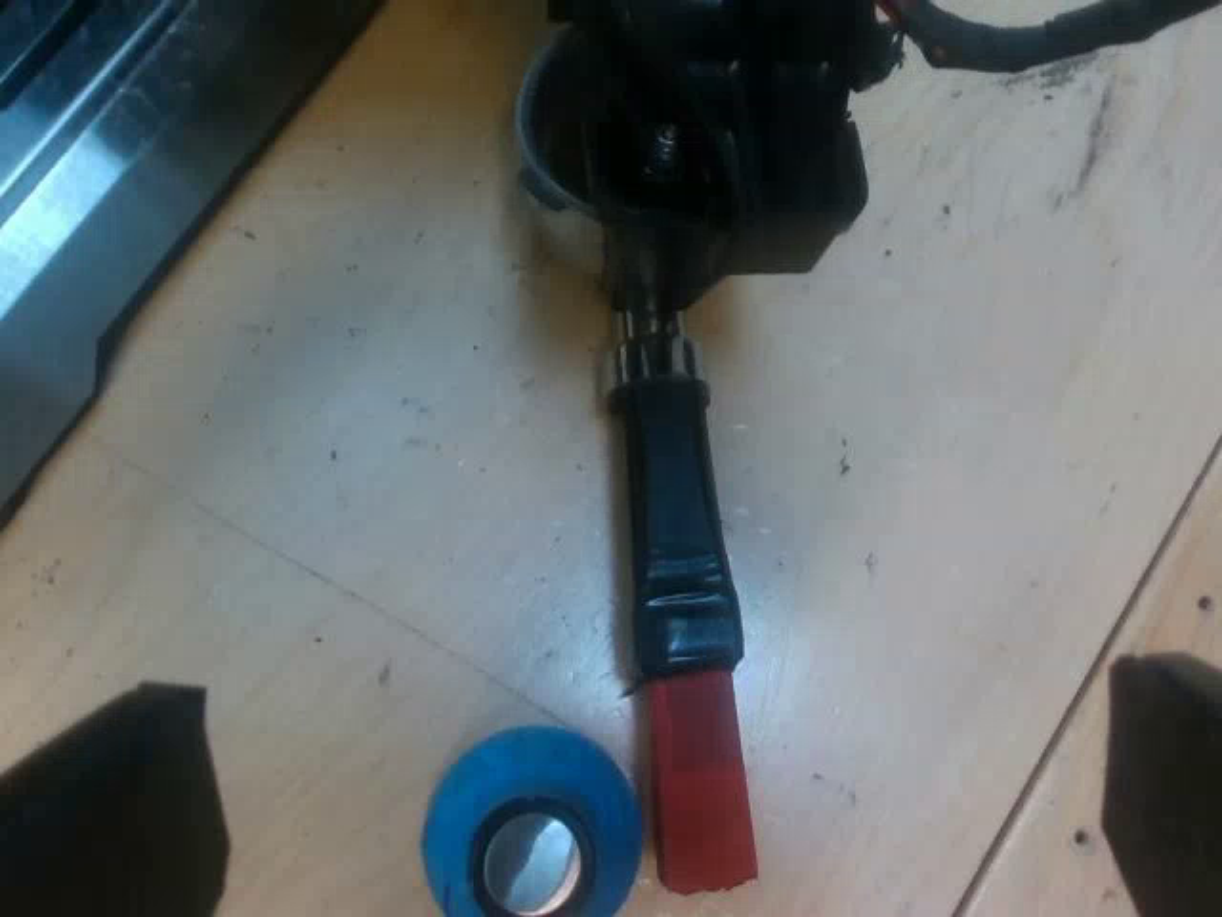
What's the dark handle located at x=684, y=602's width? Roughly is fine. It's about 0.02m across.
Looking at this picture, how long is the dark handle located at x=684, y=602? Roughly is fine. 0.07m.
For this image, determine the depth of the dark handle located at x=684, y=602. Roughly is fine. About 0.27m from the camera.
